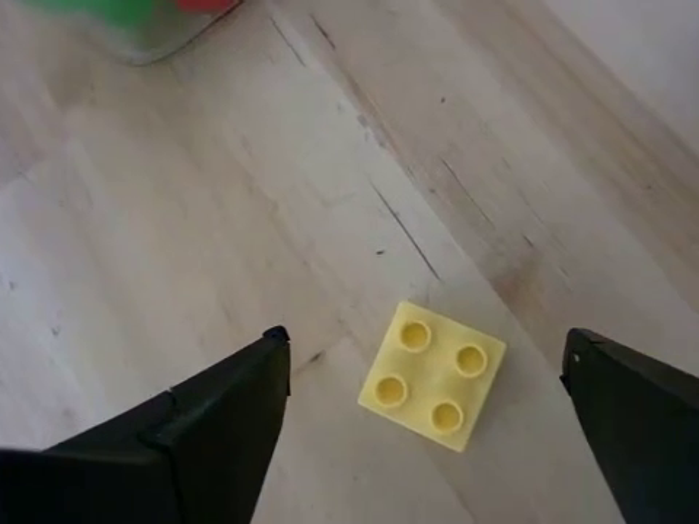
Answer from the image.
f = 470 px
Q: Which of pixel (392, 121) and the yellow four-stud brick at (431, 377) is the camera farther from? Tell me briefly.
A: Pixel (392, 121) is further.
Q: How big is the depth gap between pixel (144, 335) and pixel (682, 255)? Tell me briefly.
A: Around 1.4 inches, I think.
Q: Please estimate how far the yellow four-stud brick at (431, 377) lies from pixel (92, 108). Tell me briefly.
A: Looks like 6.2 inches.
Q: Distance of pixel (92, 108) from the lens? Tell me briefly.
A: The depth is 7.2 inches.
